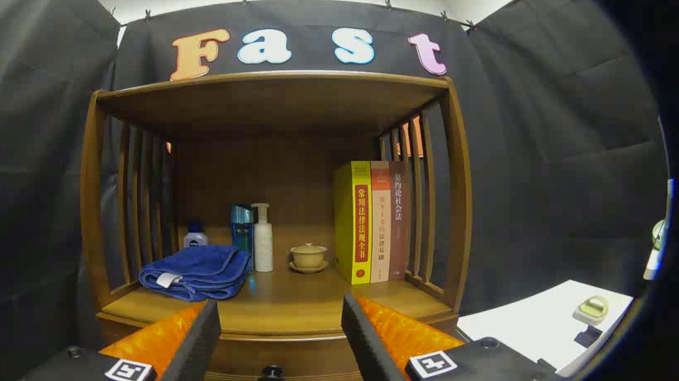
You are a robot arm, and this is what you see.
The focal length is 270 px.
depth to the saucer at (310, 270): 23.6 in
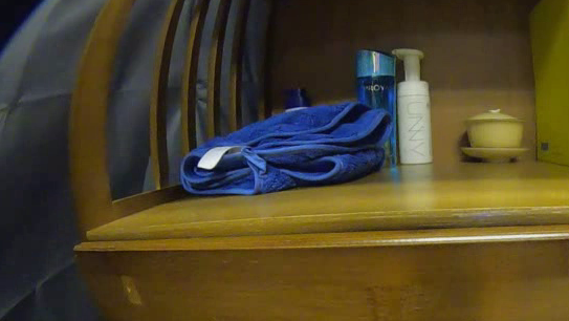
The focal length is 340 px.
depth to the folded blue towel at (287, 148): 10.9 in
